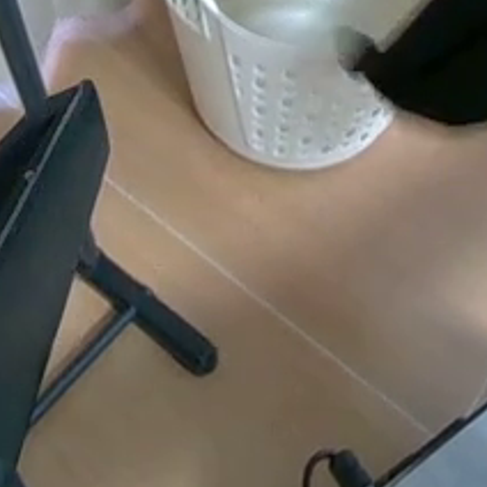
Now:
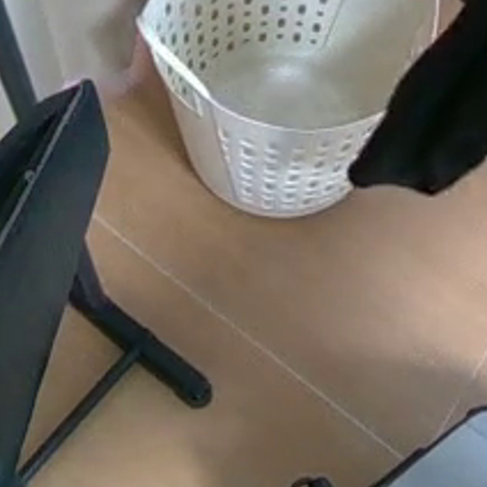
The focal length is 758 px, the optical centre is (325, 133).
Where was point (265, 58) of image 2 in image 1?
[279, 0]
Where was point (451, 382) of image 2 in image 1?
[486, 348]
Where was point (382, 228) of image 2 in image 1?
[408, 184]
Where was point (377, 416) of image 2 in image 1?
[403, 387]
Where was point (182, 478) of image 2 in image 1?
[185, 452]
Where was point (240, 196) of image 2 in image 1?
[250, 141]
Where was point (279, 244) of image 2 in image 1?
[293, 198]
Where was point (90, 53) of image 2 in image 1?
out of view
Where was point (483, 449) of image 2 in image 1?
out of view
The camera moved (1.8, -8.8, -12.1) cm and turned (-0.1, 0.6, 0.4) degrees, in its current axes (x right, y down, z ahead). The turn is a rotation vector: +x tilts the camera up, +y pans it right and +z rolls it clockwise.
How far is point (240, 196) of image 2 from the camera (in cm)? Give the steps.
Match in image 1: (250, 141)
Lens distortion: small
Without the rotation = (250, 141) rotated by (0.1, -0.6, -0.4) degrees = (242, 140)
Disparity in y = 140 - 196 = -56 px
Pixels from centre = 140 - 133 = 7 px
Depth = (focal length · move down - pixels from centre · move ahead) / disparity = (758 · (-8.8) - 7 · (-12.1)) / (-56) = (-6670.4 - (-84.7)) / (-56) = -6585.7 / (-56) = 117.6 cm
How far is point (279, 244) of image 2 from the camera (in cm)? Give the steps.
Match in image 1: (293, 198)
Lens distortion: small
Without the rotation = (293, 198) rotated by (0.1, -0.6, -0.4) degrees = (285, 197)
Disparity in y = 197 - 244 = -47 px
Pixels from centre = 197 - 133 = 64 px
Depth = (focal length · move down - pixels from centre · move ahead) / disparity = (758 · (-8.8) - 64 · (-12.1)) / (-47) = (-6670.4 - (-774.4)) / (-47) = -5896 / (-47) = 125.4 cm
